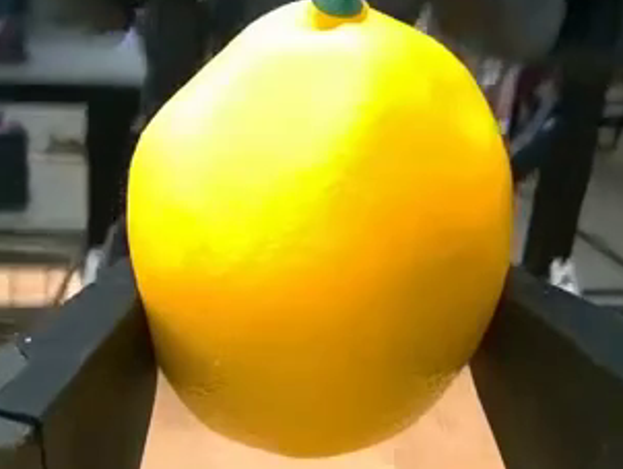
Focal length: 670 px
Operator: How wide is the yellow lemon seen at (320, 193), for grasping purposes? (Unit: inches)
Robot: 2.2
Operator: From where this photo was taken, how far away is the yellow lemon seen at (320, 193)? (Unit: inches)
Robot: 2.9
